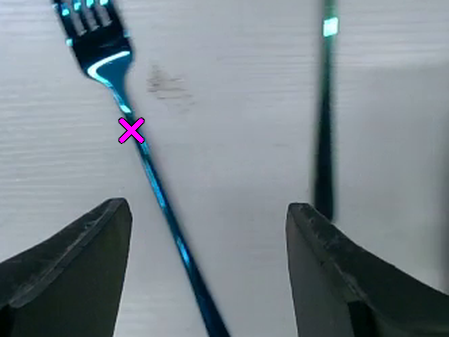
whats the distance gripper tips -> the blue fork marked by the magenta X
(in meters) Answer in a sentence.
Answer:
Distance from the claw tips to the blue fork marked by the magenta X is estimated at 0.09 meters.
